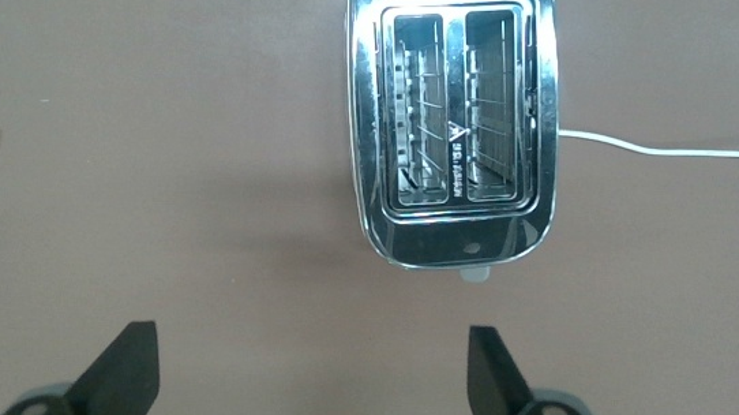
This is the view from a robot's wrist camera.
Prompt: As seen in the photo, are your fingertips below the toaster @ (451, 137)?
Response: yes

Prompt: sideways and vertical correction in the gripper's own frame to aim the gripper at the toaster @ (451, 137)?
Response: 3.4 in right, 1.5 in up

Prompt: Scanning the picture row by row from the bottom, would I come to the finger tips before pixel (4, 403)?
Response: no

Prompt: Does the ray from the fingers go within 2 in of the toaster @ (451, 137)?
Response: no

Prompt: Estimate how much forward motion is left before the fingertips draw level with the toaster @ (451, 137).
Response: approx. 9.1 in

